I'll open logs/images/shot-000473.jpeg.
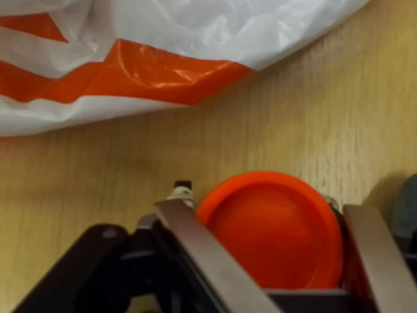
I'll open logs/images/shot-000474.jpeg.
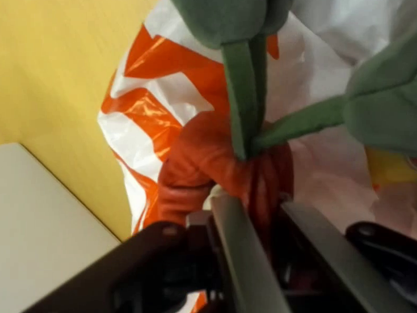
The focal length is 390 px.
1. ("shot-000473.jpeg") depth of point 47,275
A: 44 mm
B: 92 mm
B
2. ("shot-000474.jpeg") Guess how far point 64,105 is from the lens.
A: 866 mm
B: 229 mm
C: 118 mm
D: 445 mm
D
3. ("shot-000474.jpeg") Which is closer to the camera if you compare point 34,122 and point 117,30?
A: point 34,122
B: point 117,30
B
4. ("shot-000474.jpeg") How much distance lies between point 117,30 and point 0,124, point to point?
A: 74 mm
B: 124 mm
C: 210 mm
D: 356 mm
D
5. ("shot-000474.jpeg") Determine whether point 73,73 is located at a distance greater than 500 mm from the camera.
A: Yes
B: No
B
